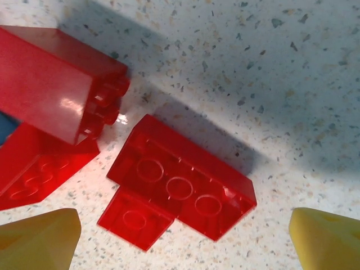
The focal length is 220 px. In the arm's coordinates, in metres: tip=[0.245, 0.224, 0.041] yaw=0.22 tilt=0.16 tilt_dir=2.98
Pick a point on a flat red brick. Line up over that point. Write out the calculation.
Flat red brick: at (180, 188)
Where the gripper would land: (187, 200)
Error right in the image ≈ -0.004 m
Error up in the image ≈ 0.007 m
Image right, in the arm's axes = (cos(yaw), sin(yaw)) = (cos(0.22), sin(0.22)) = (0.976, 0.218)
Image up, in the arm's axes = (-sin(yaw), cos(yaw)) = (-0.218, 0.976)
Move = error right × image right + error up × image up = -0.004 × (0.976, 0.218) + 0.007 × (-0.218, 0.976) = (-0.005, 0.006) m
Goal = tip + move = (0.245, 0.224) + (-0.005, 0.006) = (0.240, 0.230) m
Distance to move = √((-0.005)² + 0.006²) = 0.008 m
Lined up before moving (within 0.02 m)? 0.008 < 0.02, so yes
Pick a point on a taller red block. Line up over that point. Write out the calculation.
Taller red block: at (56, 96)
Where the gripper would land: (187, 200)
Error right in the image ≈ -0.048 m
Error up in the image ≈ 0.052 m
Image right, in the arm's axes = (cos(yaw), sin(yaw)) = (cos(0.22), sin(0.22)) = (0.976, 0.218)
Image up, in the arm's axes = (-sin(yaw), cos(yaw)) = (-0.218, 0.976)
Move = error right × image right + error up × image up = -0.048 × (0.976, 0.218) + 0.052 × (-0.218, 0.976) = (-0.058, 0.040) m
Goal = tip + move = (0.245, 0.224) + (-0.058, 0.040) = (0.187, 0.264) m
Distance to move = √((-0.058)² + 0.040²) = 0.070 m
Lined up before moving (within 0.02 m)? 0.070 ≥ 0.02, so no
